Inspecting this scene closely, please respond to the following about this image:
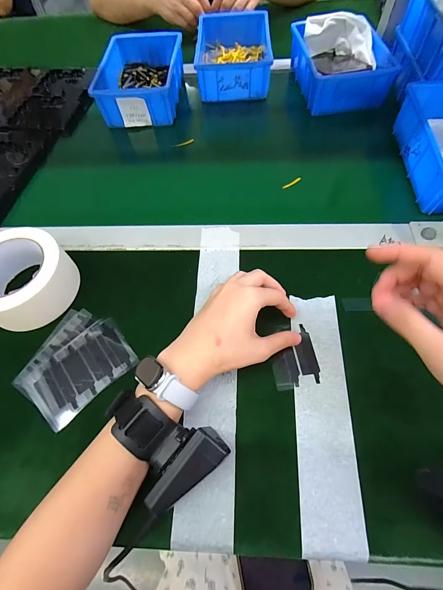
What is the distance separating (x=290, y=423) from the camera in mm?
277

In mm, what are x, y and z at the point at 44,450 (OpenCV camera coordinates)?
(-169, 148, 278)

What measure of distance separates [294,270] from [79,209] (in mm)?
423

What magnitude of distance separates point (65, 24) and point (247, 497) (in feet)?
3.936

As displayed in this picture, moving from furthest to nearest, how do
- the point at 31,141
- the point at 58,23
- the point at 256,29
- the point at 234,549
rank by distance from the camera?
the point at 58,23, the point at 256,29, the point at 31,141, the point at 234,549

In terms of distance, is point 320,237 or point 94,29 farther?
point 94,29

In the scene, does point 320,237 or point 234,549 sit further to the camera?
point 320,237

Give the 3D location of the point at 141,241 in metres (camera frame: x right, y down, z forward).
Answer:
(-0.109, -0.072, 0.395)

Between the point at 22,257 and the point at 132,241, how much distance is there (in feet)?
0.428

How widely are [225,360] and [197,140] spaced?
523mm

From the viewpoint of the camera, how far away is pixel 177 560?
0.369m

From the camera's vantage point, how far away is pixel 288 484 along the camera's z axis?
0.254m

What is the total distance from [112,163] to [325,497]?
0.603 meters

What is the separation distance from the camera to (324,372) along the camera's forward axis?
299mm

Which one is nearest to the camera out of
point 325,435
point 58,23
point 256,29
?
point 325,435

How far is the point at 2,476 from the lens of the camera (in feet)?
0.884

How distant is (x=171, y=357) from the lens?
247 mm

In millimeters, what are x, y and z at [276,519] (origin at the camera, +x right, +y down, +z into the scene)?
(46, 187, 242)

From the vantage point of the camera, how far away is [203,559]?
0.357 meters

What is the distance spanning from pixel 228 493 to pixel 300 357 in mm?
143

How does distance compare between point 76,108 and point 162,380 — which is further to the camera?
point 76,108

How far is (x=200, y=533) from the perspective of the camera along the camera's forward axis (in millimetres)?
242

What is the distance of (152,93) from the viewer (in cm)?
48.8
